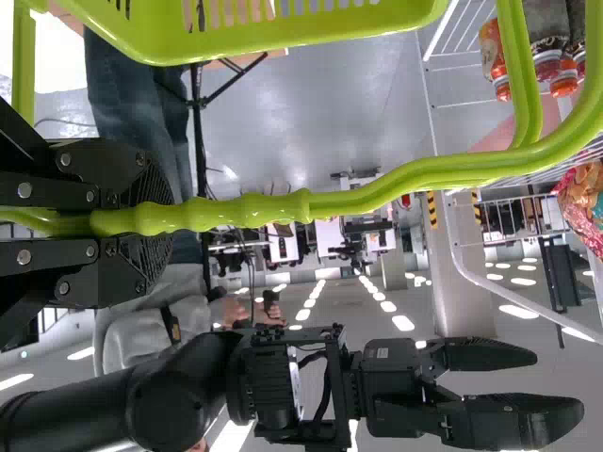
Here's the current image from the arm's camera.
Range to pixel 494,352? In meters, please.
Looks like 0.315m.
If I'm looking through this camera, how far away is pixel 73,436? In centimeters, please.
It's roughly 29.9cm from the lens.
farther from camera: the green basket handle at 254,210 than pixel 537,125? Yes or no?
no
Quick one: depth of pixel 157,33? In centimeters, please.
34.9cm, roughly.
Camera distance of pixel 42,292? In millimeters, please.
133mm, roughly.
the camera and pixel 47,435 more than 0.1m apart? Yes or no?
yes
